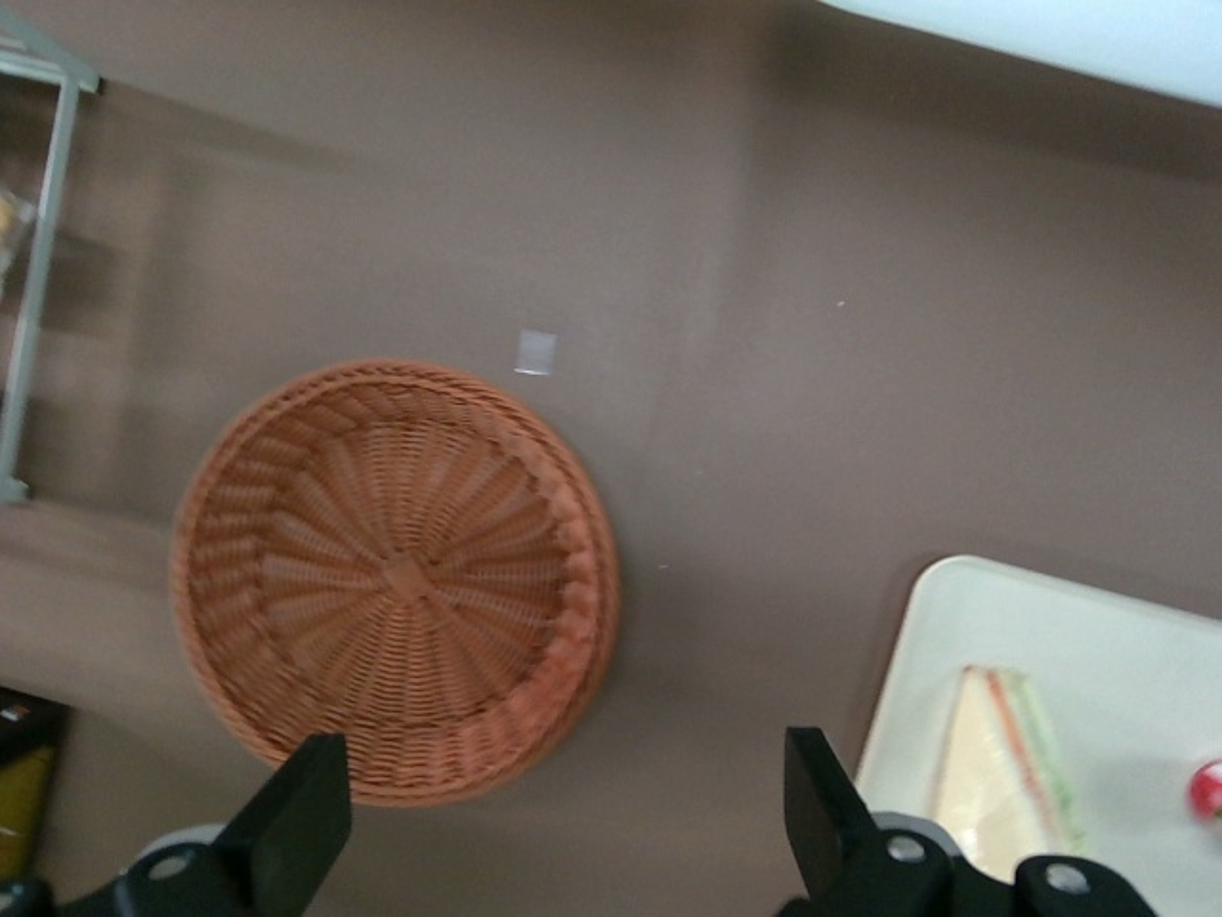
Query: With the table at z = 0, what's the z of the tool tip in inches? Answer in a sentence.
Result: The fingertips are 14.5 inches off the table.
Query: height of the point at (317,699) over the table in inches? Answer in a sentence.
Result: Relative to the table, the height of the point at (317,699) is 0.7 inches.
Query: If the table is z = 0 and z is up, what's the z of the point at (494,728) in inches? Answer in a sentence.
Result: Relative to the table, the height of the point at (494,728) is 1.3 inches.
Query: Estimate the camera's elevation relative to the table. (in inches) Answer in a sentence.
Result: The camera is 20.8 inches above the table.
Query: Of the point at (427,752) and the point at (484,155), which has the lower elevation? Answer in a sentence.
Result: The one that's lower is the point at (484,155).
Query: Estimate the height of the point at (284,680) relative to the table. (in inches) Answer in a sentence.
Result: The point at (284,680) is 0.8 inches above the table.
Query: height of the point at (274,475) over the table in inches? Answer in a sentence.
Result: The point at (274,475) is 1.1 inches above the table.
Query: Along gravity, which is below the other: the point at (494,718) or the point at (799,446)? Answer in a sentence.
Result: The one that's lower is the point at (799,446).
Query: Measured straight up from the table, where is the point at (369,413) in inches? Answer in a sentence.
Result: Relative to the table, the height of the point at (369,413) is 1.0 inches.
